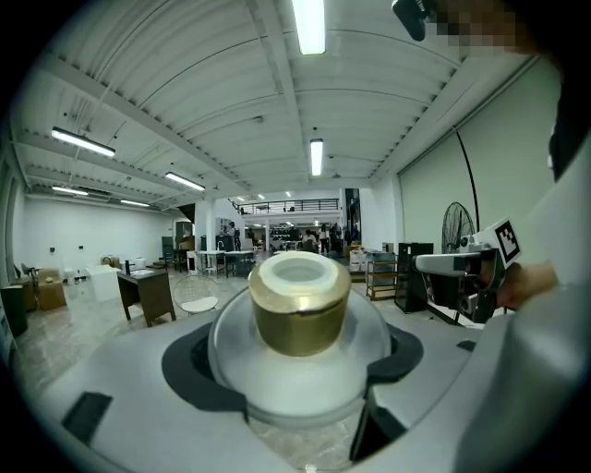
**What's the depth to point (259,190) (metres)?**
around 4.33 meters

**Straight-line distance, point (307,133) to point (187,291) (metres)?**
around 3.93 meters

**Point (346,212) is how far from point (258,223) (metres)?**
around 3.57 meters

